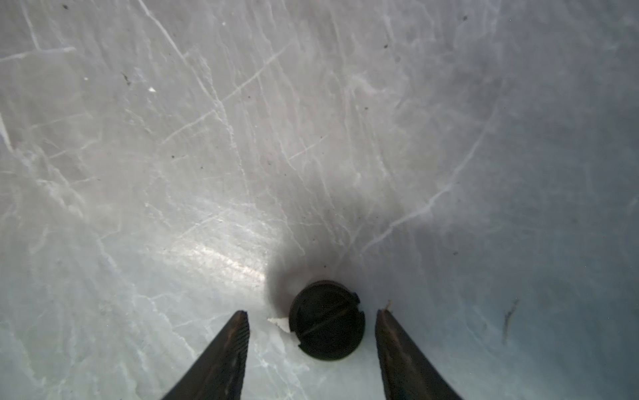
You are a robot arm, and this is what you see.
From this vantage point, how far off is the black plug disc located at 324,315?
4.3in
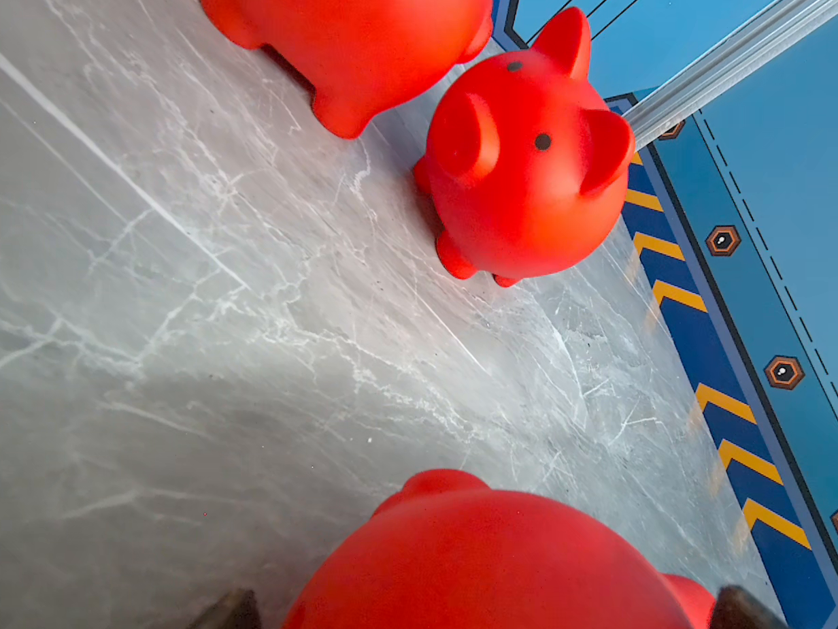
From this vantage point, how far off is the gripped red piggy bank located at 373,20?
6.7in
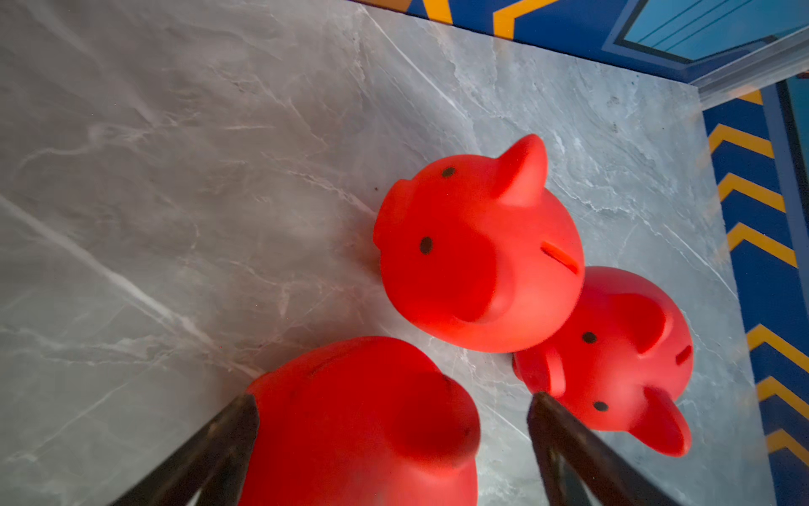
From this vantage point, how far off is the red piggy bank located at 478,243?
4.5in
